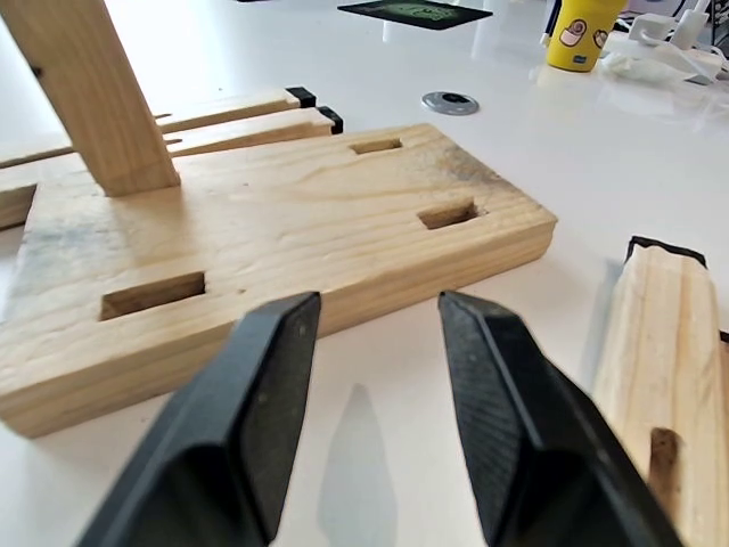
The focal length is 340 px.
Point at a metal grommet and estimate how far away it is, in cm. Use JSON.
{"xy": [449, 103], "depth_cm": 32.1}
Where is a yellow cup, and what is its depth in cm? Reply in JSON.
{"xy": [586, 22], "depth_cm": 40.7}
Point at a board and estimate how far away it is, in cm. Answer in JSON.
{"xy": [134, 284], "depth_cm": 13.2}
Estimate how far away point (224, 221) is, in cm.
15.9
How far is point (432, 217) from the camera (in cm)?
17.3
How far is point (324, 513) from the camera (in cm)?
10.9
